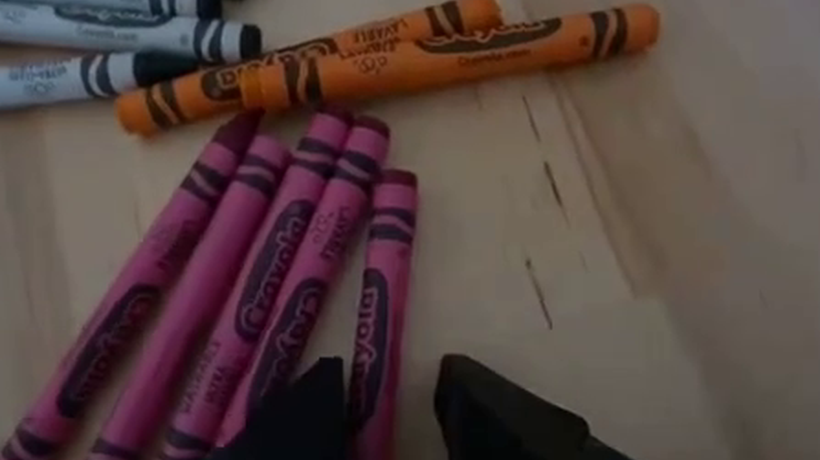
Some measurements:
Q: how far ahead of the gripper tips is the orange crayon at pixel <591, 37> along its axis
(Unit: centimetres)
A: Measured along the approach axis, the fingertips are short of the orange crayon at pixel <591, 37> by 2.9 cm.
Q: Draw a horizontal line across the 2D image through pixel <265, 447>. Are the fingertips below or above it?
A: In the 2D image, the fingertips are above pixel <265, 447>.
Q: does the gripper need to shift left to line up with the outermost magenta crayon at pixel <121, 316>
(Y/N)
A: Y
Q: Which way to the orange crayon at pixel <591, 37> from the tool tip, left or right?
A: To bring the tool in line with the orange crayon at pixel <591, 37>, nudge it right.
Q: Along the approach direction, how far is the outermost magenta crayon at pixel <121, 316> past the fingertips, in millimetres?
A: The fingertips would come level with the outermost magenta crayon at pixel <121, 316> after a forward move of 8 mm.
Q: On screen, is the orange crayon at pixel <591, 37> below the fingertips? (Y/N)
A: N.
